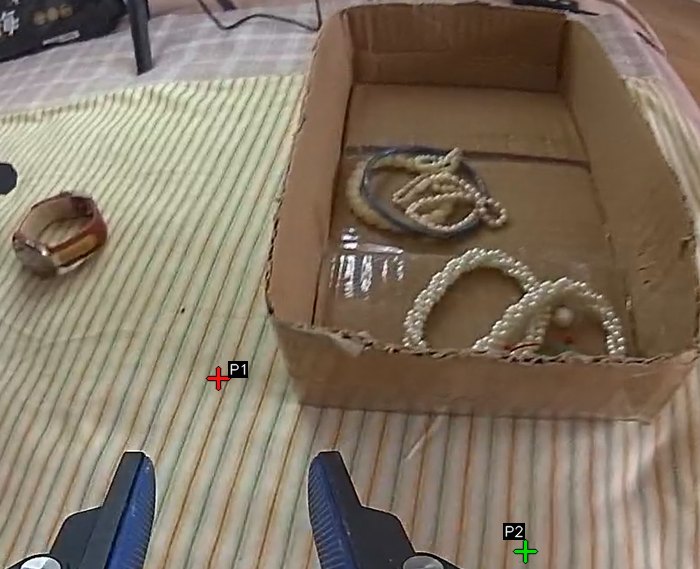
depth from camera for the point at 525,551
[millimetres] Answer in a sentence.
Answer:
The distance from the camera to the point at 525,551 comes out to 182 mm.
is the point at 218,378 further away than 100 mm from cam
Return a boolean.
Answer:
true
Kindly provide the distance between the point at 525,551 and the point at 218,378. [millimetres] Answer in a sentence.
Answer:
The point at 218,378 lies at a distance from the point at 525,551 of about 152 mm.
